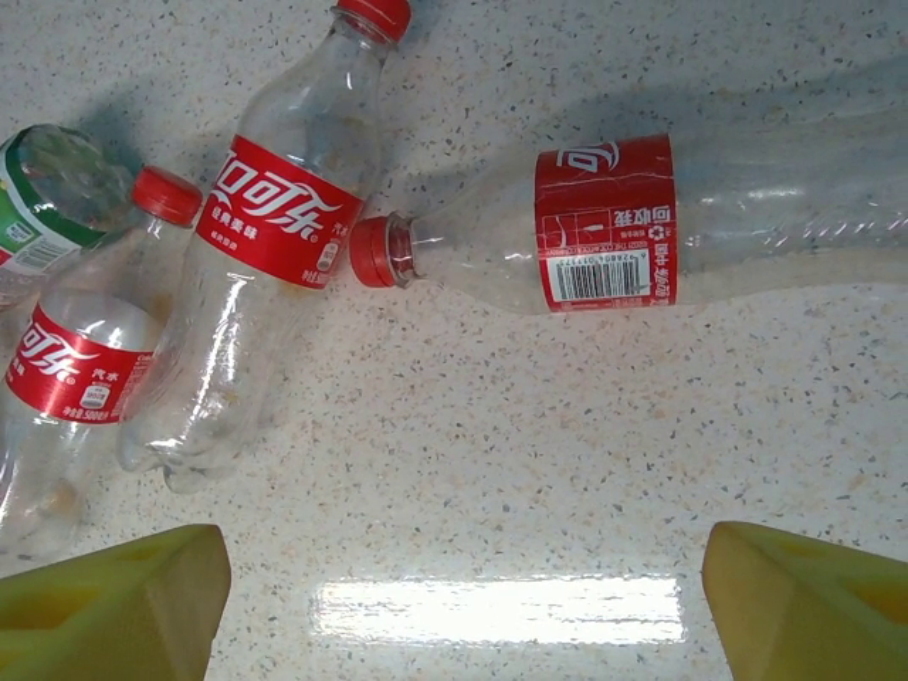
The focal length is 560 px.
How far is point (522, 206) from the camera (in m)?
0.19
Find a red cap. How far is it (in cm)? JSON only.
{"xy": [162, 192], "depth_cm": 26.4}
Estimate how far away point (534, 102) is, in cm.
24.9
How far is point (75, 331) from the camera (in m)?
0.26
